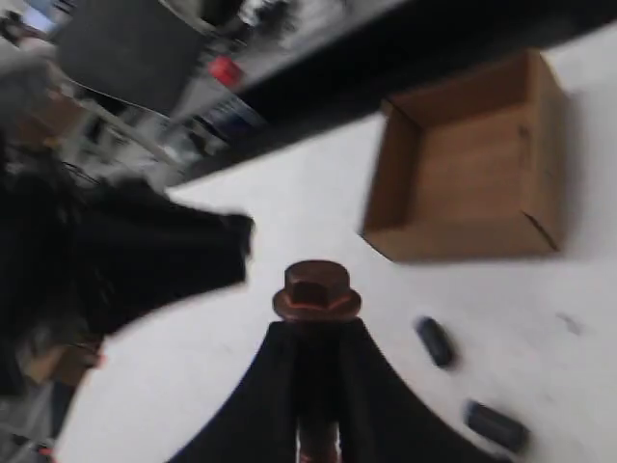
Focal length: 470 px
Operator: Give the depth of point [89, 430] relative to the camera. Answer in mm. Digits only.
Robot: 615
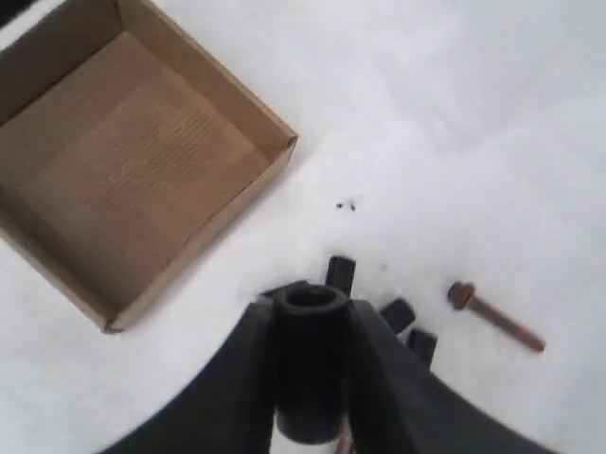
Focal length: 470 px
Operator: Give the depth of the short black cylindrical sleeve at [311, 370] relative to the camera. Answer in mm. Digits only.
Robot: 103
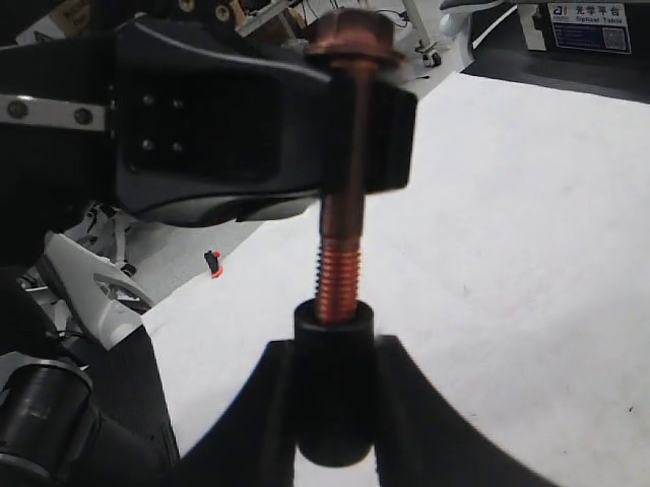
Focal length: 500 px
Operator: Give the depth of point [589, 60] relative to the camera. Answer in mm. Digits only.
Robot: 668
